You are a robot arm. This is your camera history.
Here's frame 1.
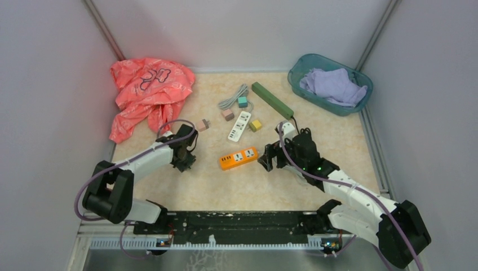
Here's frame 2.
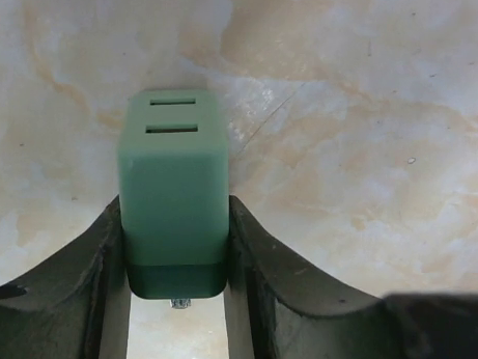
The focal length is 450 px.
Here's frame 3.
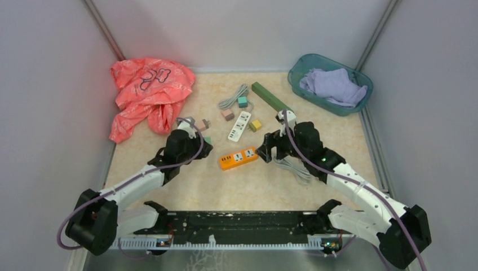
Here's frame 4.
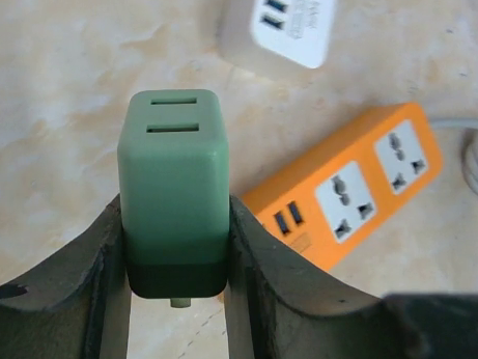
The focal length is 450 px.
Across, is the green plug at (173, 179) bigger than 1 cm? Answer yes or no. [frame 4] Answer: Yes
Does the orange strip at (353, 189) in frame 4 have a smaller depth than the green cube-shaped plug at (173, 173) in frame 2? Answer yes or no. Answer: No
